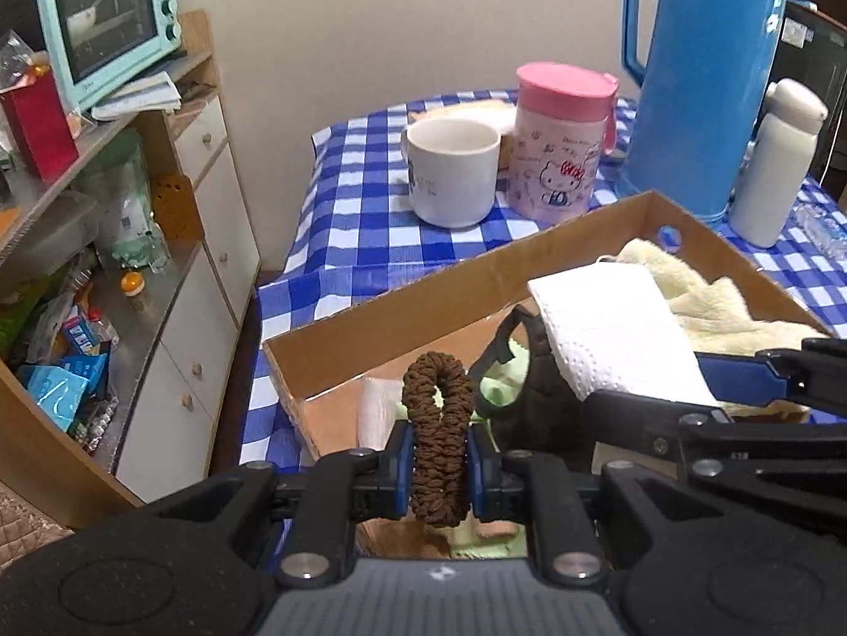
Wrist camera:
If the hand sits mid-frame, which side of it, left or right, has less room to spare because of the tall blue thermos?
Right.

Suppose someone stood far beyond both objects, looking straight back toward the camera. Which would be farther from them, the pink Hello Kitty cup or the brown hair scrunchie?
The brown hair scrunchie.

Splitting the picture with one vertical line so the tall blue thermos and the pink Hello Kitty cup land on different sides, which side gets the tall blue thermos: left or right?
Right.

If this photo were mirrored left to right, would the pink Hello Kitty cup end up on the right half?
No.

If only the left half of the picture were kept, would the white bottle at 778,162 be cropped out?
Yes.

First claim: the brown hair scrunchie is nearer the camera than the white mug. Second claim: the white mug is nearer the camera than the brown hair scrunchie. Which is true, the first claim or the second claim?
The first claim.

